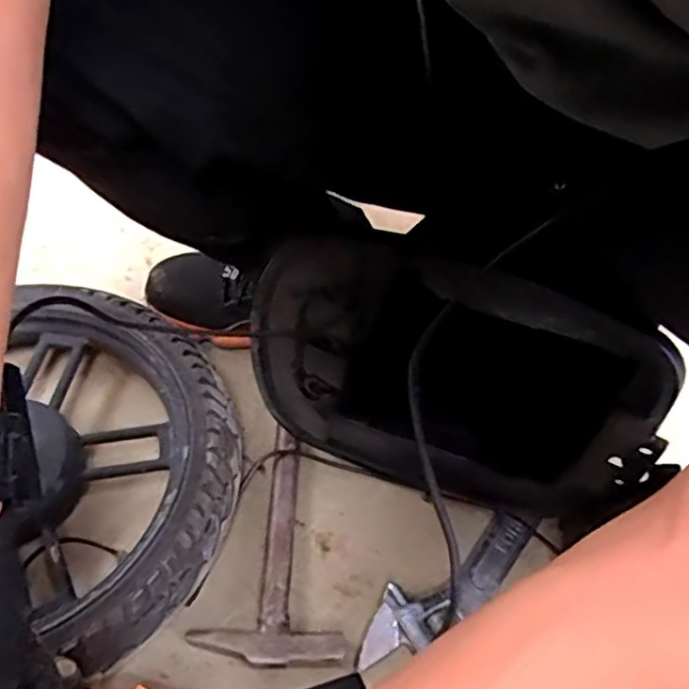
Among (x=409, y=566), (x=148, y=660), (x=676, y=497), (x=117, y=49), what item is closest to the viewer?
(x=676, y=497)

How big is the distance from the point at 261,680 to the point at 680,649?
1.280ft

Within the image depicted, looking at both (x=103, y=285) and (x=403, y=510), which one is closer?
(x=403, y=510)

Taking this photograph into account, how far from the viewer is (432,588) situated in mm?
533

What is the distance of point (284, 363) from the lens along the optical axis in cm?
54.2

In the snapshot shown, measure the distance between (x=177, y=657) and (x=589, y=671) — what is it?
1.312 ft

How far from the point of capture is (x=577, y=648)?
0.630ft

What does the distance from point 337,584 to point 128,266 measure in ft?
1.378

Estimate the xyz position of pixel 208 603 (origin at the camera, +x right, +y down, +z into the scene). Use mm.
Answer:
(-112, 213, 526)

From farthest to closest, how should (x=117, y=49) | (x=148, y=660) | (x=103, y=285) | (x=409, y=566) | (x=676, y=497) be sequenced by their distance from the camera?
(x=103, y=285)
(x=409, y=566)
(x=148, y=660)
(x=117, y=49)
(x=676, y=497)

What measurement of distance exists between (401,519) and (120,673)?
0.255 meters

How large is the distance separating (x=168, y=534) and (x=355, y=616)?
16.5cm

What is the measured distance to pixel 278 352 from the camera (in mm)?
535

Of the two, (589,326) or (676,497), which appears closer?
(676,497)

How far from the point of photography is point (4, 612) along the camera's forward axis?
0.862ft

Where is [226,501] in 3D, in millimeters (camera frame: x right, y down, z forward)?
(-97, 129, 530)

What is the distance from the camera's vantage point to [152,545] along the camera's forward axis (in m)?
0.493

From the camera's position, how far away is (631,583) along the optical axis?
0.645 feet

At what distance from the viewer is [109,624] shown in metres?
0.456

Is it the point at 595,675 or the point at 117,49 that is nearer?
the point at 595,675

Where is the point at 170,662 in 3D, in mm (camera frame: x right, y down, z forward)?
(-135, 246, 495)

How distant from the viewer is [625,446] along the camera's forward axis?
0.465m

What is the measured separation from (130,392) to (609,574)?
53.3 centimetres
